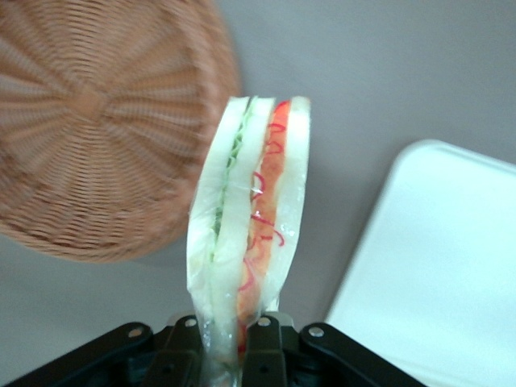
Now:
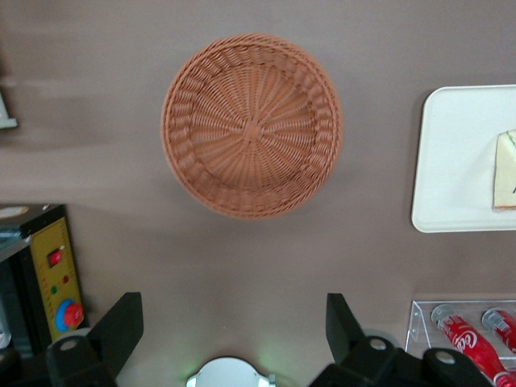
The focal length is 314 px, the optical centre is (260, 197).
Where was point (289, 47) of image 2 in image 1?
out of view
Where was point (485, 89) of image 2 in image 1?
[498, 167]
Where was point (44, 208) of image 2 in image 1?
out of view
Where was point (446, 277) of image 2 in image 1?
out of view
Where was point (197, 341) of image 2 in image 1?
out of view
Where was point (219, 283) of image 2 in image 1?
[3, 324]
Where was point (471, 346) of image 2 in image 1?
out of view
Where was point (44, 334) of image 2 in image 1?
out of view
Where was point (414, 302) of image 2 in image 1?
out of view
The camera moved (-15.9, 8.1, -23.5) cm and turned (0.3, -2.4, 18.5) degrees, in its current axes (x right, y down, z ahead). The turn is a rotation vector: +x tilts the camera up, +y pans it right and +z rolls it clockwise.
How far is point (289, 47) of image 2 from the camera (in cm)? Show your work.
Match in image 1: out of view, so can't triangulate
Estimated depth ~ 46.3 cm
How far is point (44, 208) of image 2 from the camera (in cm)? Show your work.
Match in image 1: out of view, so can't triangulate
Estimated depth ~ 57.1 cm
